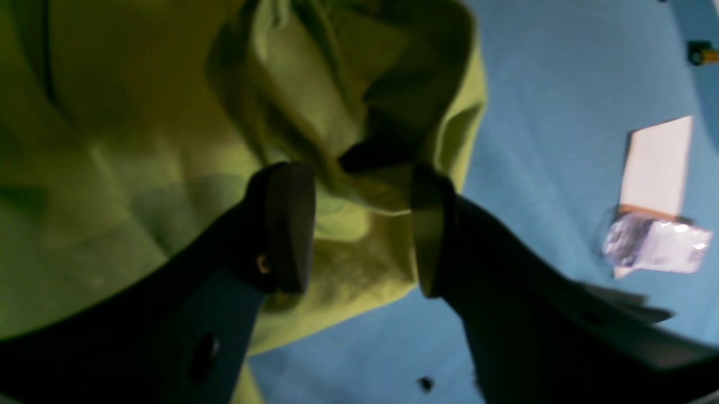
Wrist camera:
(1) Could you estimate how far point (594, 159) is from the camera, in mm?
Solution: 238 millimeters.
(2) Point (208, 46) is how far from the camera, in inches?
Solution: 5.3 inches.
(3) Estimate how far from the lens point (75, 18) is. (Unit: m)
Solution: 0.119 meters.
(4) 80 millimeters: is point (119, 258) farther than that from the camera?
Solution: Yes.
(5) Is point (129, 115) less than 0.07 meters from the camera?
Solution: No.
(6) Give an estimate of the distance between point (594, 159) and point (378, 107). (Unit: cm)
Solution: 19.7 centimeters.
